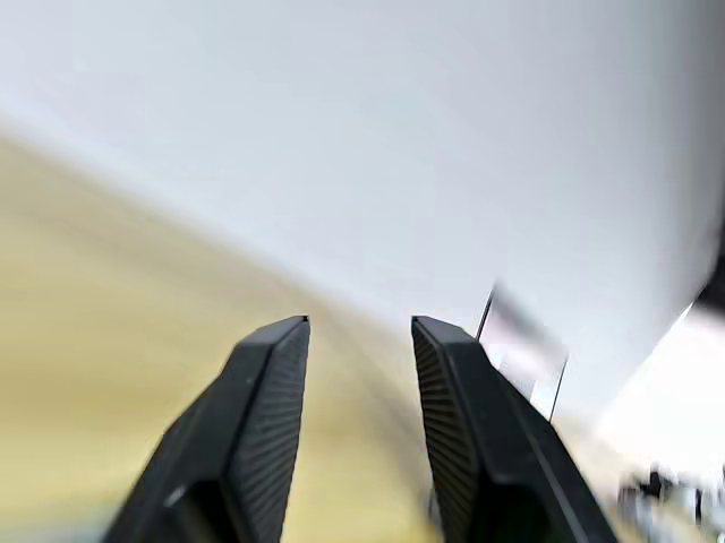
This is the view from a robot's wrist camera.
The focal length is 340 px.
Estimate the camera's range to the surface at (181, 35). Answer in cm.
52.1 centimeters
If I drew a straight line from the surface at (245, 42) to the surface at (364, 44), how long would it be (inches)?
7.8 inches
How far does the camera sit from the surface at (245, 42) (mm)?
551 millimeters
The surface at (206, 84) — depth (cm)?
55.7 centimeters
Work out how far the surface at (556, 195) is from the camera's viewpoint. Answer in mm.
853 millimeters
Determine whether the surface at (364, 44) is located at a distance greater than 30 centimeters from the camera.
yes
